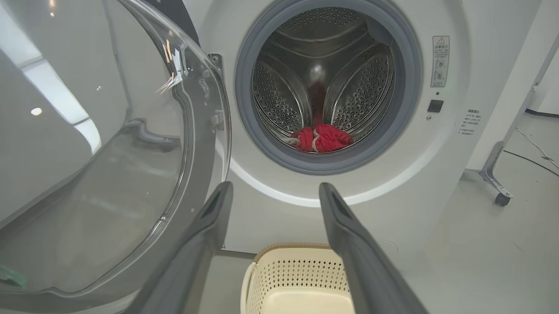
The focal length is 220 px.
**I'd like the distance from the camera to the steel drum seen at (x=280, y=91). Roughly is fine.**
Close to 69 centimetres.

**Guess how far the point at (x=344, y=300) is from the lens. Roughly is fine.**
Roughly 50 centimetres from the viewpoint.

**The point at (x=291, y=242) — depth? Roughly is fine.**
Roughly 55 centimetres from the viewpoint.

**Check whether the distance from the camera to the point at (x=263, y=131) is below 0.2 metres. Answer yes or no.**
No.

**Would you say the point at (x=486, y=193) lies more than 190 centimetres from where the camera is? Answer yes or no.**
No.

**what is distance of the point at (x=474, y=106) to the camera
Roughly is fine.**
Approximately 35 centimetres.

